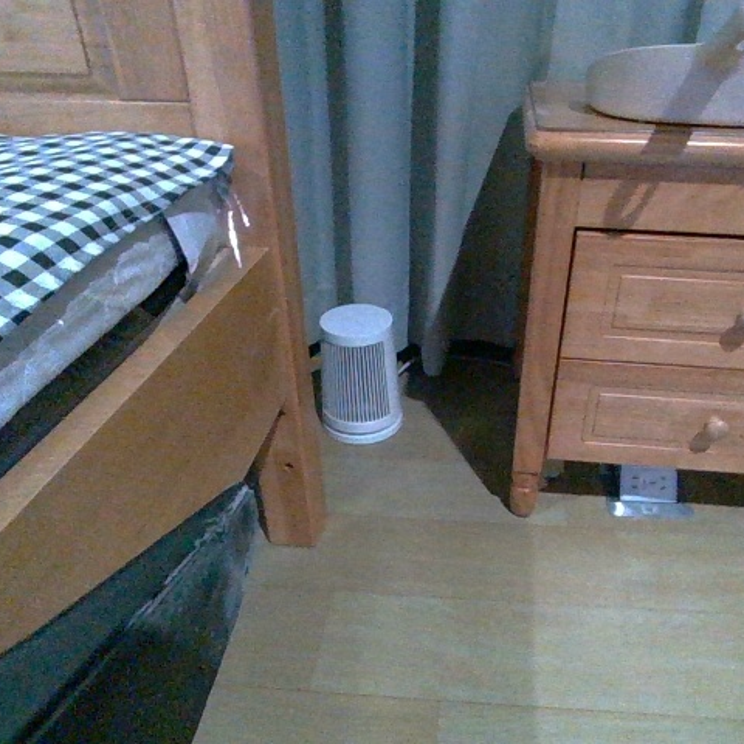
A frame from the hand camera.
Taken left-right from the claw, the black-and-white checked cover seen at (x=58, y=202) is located 22.4 cm to the left.
